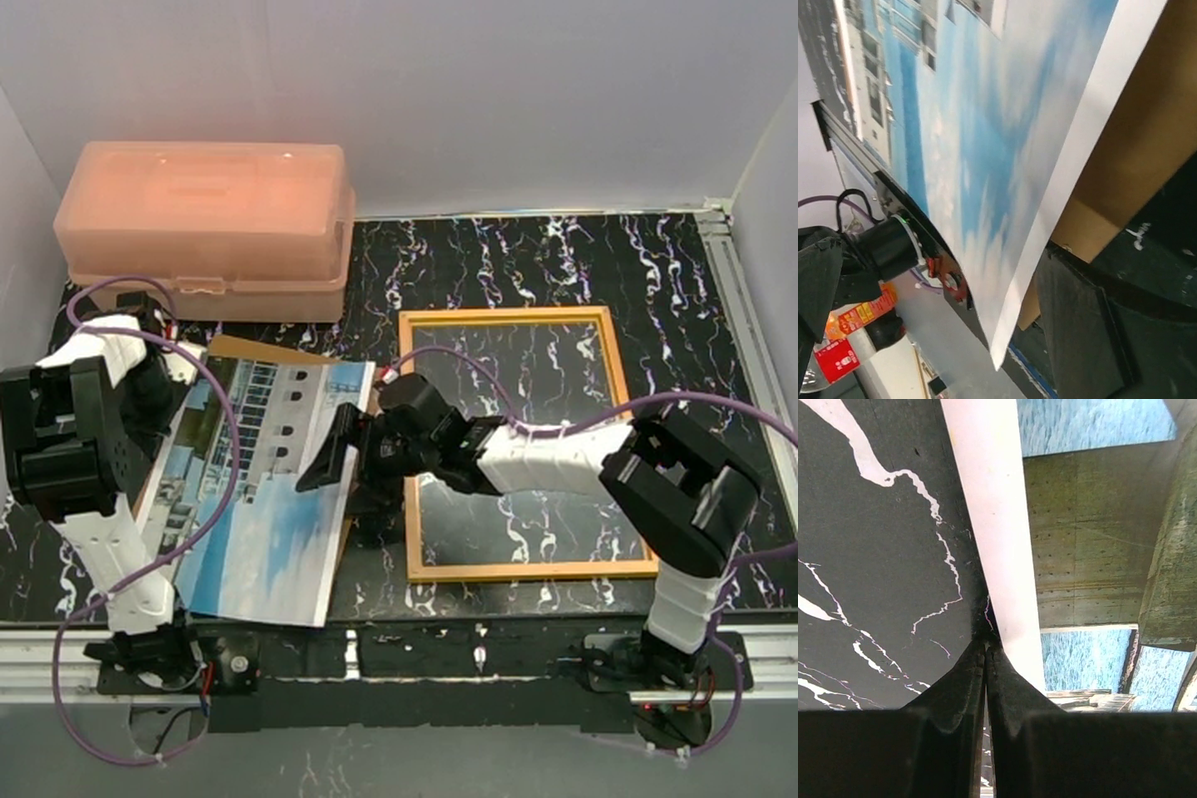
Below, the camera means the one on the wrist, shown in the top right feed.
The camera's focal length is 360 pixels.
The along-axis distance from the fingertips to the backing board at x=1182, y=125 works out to 1.1 cm.
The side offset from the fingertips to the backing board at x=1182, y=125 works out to 8.2 cm right.
